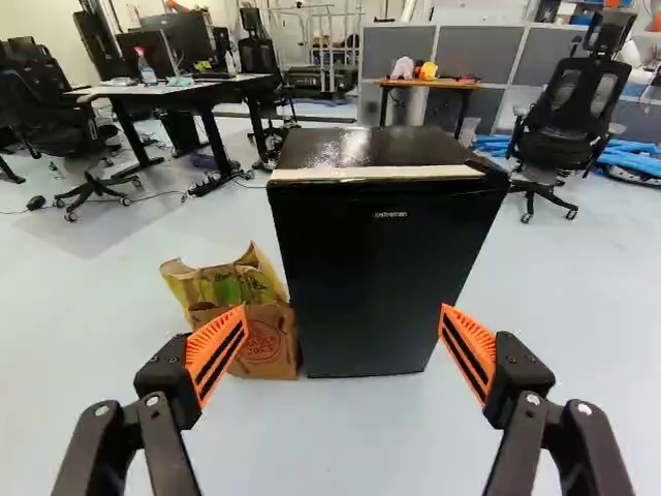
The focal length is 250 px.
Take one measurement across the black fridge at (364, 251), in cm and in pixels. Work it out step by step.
Actual size ≈ 43.7 cm
Edges: (281, 253), (478, 250)
Size in the image = sqrt((478 - 281)^2 + (253 - 250)^2) = 197 px
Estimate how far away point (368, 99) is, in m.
3.187
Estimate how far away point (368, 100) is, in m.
3.195
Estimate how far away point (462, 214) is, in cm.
48.9
